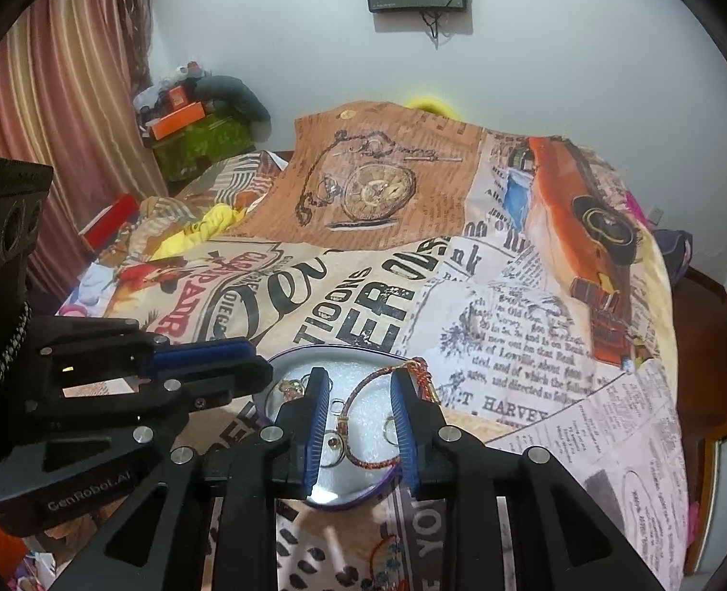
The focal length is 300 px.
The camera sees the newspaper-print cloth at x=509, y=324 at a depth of 20.9 centimeters.
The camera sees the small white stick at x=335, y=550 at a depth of 11.7 centimeters.
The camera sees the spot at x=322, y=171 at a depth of 49.6 centimeters.
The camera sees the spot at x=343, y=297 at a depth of 23.8 centimeters.
